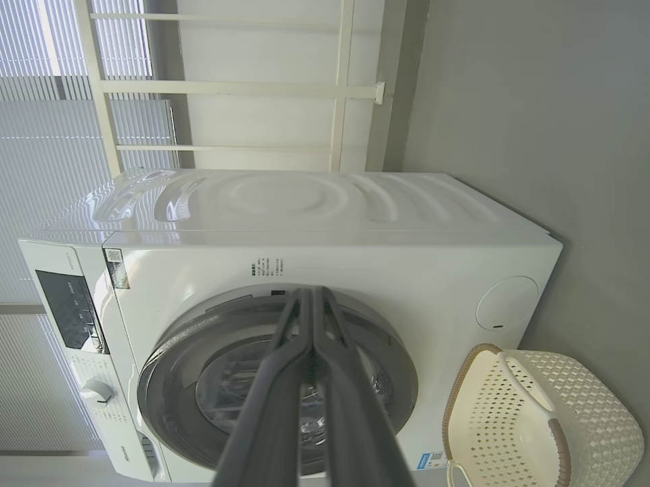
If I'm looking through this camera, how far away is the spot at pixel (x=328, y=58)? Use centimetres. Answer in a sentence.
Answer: The camera sees the spot at pixel (x=328, y=58) at a depth of 106.1 cm.
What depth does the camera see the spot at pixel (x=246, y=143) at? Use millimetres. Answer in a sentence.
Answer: The distance from the camera to the spot at pixel (x=246, y=143) is 1135 mm.
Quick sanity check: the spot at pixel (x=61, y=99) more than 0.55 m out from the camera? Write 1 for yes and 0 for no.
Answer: 1
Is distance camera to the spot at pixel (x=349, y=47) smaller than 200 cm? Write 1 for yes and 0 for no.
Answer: 1
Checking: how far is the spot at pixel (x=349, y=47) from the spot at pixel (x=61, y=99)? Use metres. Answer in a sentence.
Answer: The Euclidean distance from the spot at pixel (x=349, y=47) to the spot at pixel (x=61, y=99) measures 0.968 m.
